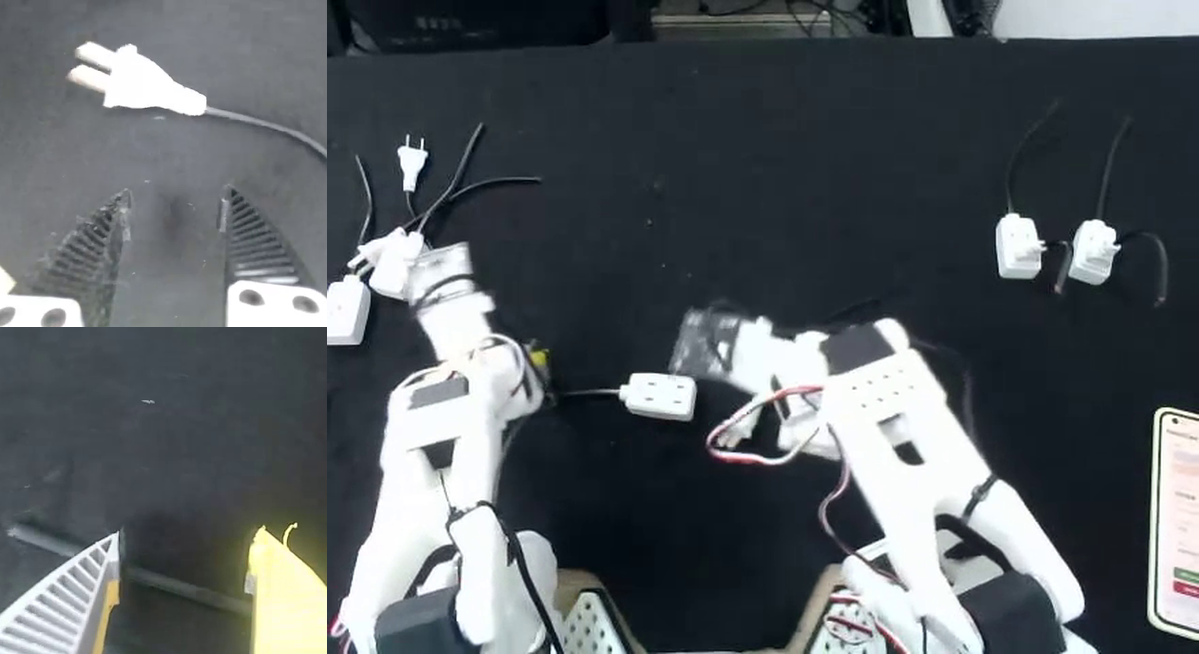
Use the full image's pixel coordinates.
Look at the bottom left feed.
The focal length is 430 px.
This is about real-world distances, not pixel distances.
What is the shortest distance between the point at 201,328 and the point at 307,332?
0.03 metres

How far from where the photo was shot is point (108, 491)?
5.25 inches

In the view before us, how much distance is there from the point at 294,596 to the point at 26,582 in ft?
0.26

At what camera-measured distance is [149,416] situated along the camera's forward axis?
0.437ft

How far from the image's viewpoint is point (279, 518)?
13.6cm

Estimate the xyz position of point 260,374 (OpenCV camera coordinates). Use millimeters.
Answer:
(30, -36, 134)

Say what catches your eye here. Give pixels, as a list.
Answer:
- black cord (180, 585)

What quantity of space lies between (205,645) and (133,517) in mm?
46

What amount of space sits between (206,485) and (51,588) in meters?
0.06

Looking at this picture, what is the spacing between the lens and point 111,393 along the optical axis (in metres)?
0.13

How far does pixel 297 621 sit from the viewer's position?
8.9cm

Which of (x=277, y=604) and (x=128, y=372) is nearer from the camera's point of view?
(x=277, y=604)

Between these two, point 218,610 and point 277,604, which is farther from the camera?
point 218,610

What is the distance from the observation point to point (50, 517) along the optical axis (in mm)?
133

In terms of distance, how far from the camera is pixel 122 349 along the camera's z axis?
0.13 meters

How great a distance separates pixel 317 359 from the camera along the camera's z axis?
135 millimetres

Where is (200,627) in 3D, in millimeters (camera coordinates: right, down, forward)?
(11, 43, 135)
